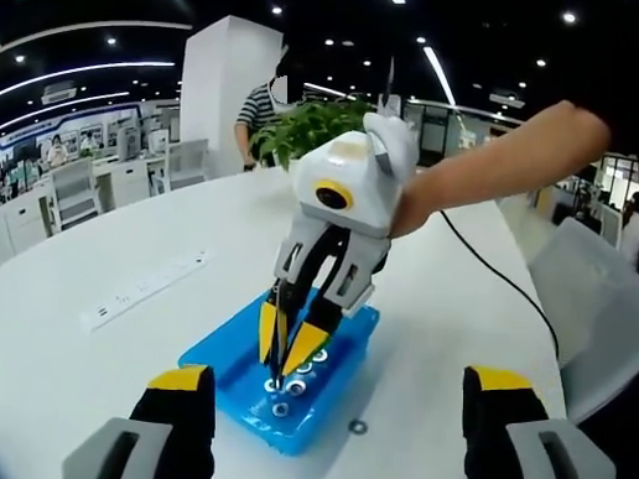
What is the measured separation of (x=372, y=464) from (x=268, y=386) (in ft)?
0.396

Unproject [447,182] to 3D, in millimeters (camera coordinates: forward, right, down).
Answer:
(221, 120, -55)

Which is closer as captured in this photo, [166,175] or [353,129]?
[353,129]

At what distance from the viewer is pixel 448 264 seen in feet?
1.545

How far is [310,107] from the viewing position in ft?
2.333

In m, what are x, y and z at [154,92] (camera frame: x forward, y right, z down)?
(3.963, -3.455, -3.062)

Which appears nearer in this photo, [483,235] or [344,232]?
[344,232]

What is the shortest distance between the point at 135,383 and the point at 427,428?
0.295m

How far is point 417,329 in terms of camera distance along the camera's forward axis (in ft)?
0.995

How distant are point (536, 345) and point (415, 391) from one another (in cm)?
21.2

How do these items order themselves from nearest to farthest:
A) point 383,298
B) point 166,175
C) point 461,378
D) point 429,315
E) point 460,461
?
point 460,461, point 461,378, point 429,315, point 383,298, point 166,175

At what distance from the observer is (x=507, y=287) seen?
1.280ft

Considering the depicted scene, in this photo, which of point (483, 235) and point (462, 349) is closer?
point (462, 349)

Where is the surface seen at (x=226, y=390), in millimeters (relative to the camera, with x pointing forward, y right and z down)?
(208, -92, 142)

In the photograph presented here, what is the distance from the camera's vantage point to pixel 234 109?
2.864m

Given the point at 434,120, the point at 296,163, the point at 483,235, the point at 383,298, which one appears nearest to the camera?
the point at 383,298

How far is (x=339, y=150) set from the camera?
0.534 feet

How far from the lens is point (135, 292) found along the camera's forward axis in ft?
1.090

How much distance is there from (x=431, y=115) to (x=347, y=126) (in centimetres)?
569.3

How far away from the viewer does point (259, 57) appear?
2.866m

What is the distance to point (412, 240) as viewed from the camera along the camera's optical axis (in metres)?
0.568

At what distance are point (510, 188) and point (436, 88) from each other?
5689mm

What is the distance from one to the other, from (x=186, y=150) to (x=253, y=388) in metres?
2.586
